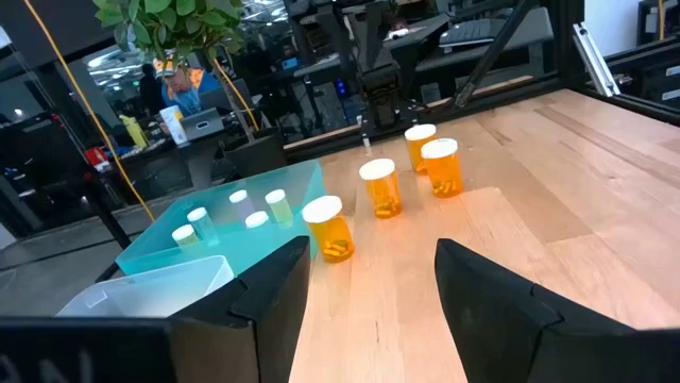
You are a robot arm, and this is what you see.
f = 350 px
The scene depth at the point at (x=529, y=116) is 60 cm.
The point at (x=101, y=268) is at a depth of 240 cm.
Going straight from the point at (x=101, y=268) to the point at (x=431, y=107) covers 263 cm.
